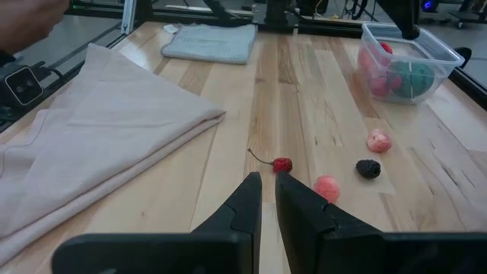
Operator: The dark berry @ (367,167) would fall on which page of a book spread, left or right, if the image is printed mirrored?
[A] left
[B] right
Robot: [A] left
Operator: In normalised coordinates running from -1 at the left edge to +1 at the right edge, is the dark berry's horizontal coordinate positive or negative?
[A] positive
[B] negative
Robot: [A] positive
